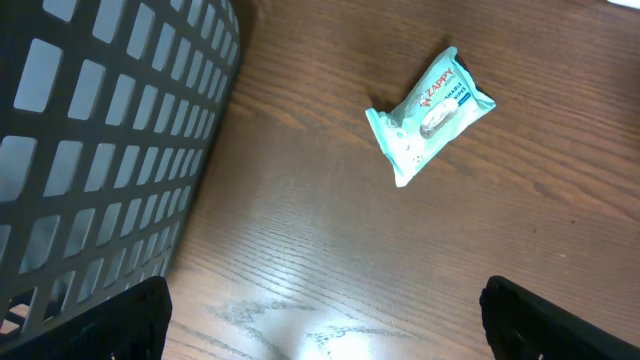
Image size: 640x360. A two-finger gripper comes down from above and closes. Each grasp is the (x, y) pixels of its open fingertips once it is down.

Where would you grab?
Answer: [[396, 89], [452, 151]]

